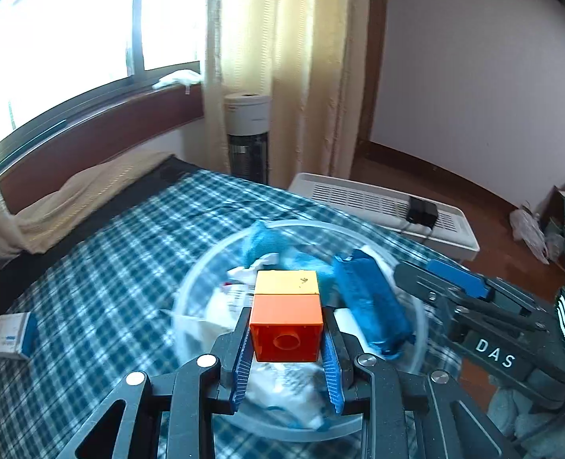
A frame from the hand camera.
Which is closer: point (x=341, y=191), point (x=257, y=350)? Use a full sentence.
Between point (x=341, y=191) and point (x=257, y=350), the one that comes first in depth is point (x=257, y=350).
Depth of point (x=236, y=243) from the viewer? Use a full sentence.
Point (x=236, y=243) appears at a camera distance of 10.1 in.
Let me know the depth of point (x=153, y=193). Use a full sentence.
From the viewpoint of this photo, point (x=153, y=193) is 15.9 in away.
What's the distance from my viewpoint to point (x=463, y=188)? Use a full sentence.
The estimated depth of point (x=463, y=188) from the camera is 80.4 in.
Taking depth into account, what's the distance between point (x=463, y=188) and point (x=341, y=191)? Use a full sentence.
The direct distance between point (x=463, y=188) and point (x=341, y=191) works out to 88.7 in.
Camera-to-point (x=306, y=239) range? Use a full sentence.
The photo places point (x=306, y=239) at a depth of 12.0 in.
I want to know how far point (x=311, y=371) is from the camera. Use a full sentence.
In this image, the depth of point (x=311, y=371) is roughly 5.9 in.
